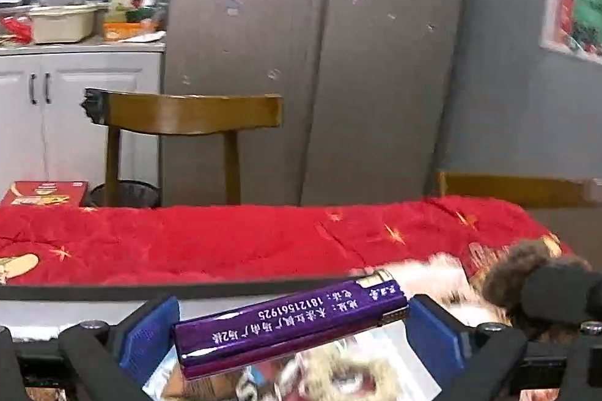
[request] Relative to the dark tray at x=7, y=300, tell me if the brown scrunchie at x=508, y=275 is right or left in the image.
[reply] right
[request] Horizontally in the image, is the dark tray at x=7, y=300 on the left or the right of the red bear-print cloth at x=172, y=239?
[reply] left
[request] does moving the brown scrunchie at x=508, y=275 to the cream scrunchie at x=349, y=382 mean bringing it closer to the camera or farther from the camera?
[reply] farther
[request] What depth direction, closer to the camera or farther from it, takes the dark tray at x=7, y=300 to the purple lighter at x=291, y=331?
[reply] closer
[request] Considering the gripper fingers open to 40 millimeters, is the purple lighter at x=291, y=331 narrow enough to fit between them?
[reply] yes
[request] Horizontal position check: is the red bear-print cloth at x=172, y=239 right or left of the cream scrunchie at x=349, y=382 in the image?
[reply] left
